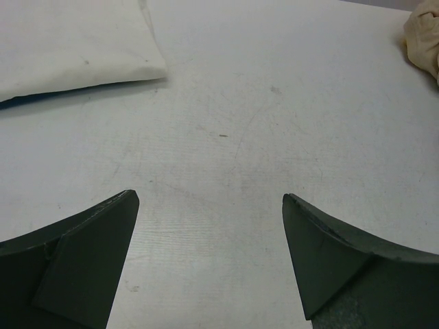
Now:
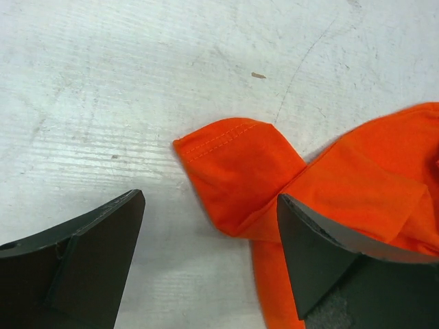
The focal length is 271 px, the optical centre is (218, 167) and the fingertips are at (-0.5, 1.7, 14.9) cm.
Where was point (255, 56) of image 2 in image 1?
[220, 126]
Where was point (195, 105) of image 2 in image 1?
[189, 153]
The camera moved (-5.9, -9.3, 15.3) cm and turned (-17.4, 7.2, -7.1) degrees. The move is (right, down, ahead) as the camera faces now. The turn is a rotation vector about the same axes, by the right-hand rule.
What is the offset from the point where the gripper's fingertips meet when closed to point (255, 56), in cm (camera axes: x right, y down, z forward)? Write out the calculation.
Same point in image 1: (220, 126)
Lens distortion: small
With the camera's turn undone = (220, 126) rotated by (17.4, -7.2, 7.1) degrees = (195, 33)
Parallax in x = 195 - 255 = -60 px
Pixels from centre = 195 - 218 = -23 px
Depth = (focal length × move right - pixels from centre × move ahead) / parallax = (271 × (-5.9) - (-23) × 15.3) / (-60) = (-1598.9 - (-351.9)) / (-60) = -1247 / (-60) = 20.8 cm
Right of the camera = (x - centre x) × depth / focal length = (255 - 218) × 20.8 / 271 = 2.8 cm
Down from the camera = (y - centre y) × depth / focal length = (56 - 167) × 20.8 / 271 = -8.5 cm
Offset = (right, down, depth) - fingertips = (2.8, -8.5, 20.8) - (-0.5, 1.7, 14.9) = (3.3, -10.2, 5.9) cm
Would closing now pinch that exact spot? no
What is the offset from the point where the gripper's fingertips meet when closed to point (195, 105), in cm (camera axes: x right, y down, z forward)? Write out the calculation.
Same point in image 1: (189, 153)
Lens distortion: small
With the camera's turn undone = (189, 153) rotated by (17.4, -7.2, 7.1) degrees = (158, 59)
Parallax in y = 59 - 105 = -46 px
Pixels from centre = 59 - 167 = -108 px
Depth = (focal length × move down - pixels from centre × move ahead) / parallax = (271 × (-9.3) - (-108) × 15.3) / (-46) = (-2520.3 - (-1652.4)) / (-46) = -867.9 / (-46) = 18.9 cm
Right of the camera = (x - centre x) × depth / focal length = (195 - 218) × 18.9 / 271 = -1.6 cm
Down from the camera = (y - centre y) × depth / focal length = (105 - 167) × 18.9 / 271 = -4.3 cm
Offset = (right, down, depth) - fingertips = (-1.6, -4.3, 18.9) - (-0.5, 1.7, 14.9) = (-1.1, -6.0, 4.0) cm
Would closing now pinch that exact spot? no
